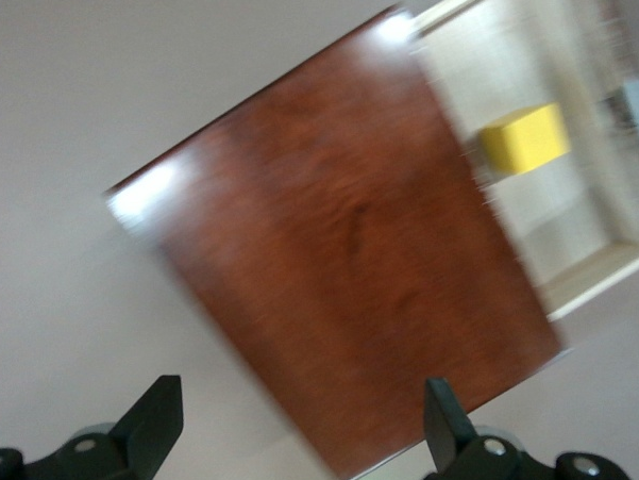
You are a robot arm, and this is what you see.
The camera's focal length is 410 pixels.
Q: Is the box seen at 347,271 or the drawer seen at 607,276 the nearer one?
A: The box
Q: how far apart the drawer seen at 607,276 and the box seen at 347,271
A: 28.7cm
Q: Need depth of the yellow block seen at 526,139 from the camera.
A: 37.1cm
